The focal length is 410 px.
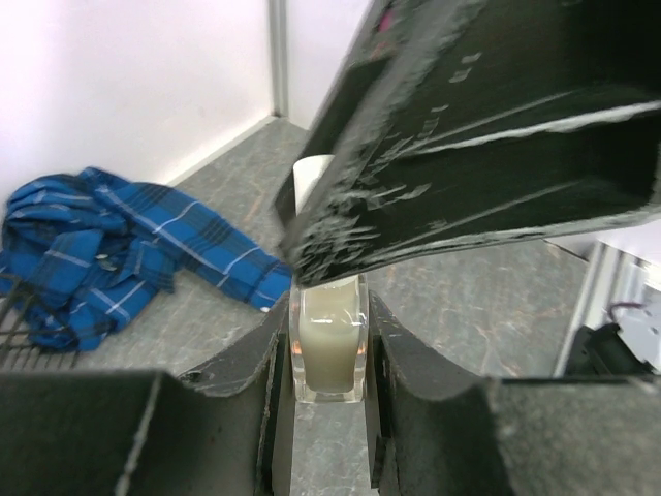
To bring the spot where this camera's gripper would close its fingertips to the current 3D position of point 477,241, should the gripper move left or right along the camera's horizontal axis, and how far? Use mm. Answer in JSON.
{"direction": "right", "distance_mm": 33}

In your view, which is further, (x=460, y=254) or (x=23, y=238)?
(x=460, y=254)

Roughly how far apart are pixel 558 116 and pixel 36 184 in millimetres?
654

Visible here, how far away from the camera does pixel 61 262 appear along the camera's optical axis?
0.500 meters

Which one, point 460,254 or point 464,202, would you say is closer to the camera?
point 464,202

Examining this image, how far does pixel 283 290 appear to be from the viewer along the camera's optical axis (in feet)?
1.860

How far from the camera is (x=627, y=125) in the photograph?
0.255ft

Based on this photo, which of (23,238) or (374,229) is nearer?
(374,229)

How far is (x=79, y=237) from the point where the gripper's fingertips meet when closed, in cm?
48.9

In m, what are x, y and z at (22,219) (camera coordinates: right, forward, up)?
(-0.392, 0.498, 0.037)

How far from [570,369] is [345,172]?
0.612m

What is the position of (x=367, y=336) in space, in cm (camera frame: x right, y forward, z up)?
(0.8, 10.8, -2.3)

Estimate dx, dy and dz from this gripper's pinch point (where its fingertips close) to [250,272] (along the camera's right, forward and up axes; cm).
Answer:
(-12.1, 42.7, -1.4)

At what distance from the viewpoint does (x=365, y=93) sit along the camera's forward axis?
102 millimetres

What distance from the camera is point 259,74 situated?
34.21 inches

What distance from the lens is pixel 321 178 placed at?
0.087 m

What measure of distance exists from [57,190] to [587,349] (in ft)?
2.391

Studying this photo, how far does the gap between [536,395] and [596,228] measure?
65 millimetres

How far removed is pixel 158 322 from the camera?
57.8 cm

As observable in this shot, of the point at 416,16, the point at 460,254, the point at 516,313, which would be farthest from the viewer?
the point at 460,254

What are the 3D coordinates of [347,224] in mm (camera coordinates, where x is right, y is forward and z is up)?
(2, 87, 5)

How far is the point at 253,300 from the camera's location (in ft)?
1.894

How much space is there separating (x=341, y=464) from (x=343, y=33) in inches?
28.54

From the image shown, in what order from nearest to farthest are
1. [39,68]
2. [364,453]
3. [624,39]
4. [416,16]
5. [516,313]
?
[624,39] < [416,16] < [364,453] < [39,68] < [516,313]

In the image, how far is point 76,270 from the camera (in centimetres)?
51.3

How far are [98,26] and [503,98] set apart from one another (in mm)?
659

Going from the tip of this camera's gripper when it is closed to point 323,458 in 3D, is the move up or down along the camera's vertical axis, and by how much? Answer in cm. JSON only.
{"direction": "down", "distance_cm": 23.0}
